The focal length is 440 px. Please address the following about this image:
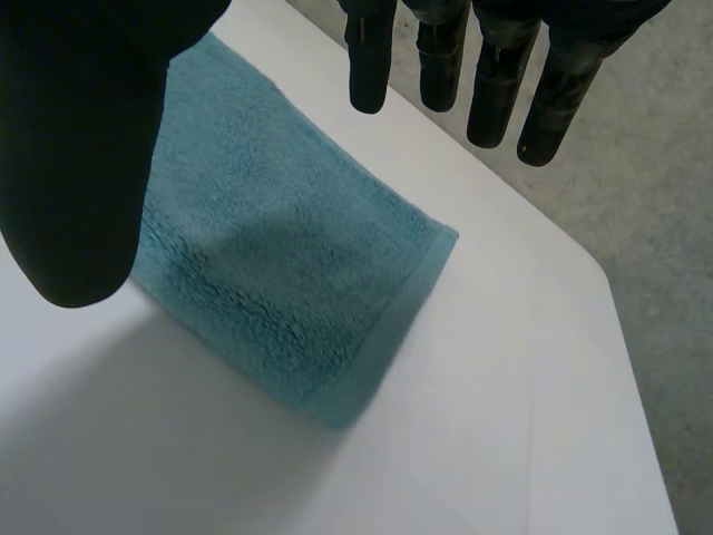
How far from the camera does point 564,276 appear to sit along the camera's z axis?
0.503 m

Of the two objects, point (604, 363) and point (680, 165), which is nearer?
point (604, 363)

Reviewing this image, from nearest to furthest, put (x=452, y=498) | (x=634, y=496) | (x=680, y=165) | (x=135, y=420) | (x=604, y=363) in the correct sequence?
(x=135, y=420) < (x=452, y=498) < (x=634, y=496) < (x=604, y=363) < (x=680, y=165)

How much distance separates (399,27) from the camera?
24.18 inches

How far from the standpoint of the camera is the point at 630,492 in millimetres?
290

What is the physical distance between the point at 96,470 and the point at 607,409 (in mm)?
364

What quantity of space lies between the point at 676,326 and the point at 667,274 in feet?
0.282

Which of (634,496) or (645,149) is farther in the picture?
(645,149)

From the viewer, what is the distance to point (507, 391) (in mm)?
278

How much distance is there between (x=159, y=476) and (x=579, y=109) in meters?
0.631

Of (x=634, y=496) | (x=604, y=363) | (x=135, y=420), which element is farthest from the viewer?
(x=604, y=363)

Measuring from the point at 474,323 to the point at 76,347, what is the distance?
240 mm

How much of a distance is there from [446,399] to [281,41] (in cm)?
47.4

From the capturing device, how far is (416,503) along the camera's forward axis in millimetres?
184

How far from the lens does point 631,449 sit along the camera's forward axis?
328 mm

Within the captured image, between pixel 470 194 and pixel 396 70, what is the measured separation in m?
0.237

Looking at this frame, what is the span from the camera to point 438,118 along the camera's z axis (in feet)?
2.117

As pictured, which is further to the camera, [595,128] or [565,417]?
[595,128]

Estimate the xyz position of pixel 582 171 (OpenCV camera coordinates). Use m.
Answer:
(0.319, -0.129, 0.606)

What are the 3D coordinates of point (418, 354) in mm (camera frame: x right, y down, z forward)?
(37, 51, 248)

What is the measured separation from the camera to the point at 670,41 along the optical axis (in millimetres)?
515

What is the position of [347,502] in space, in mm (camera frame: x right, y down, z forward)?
(-2, 90, 166)

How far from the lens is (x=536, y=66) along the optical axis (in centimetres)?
57.3
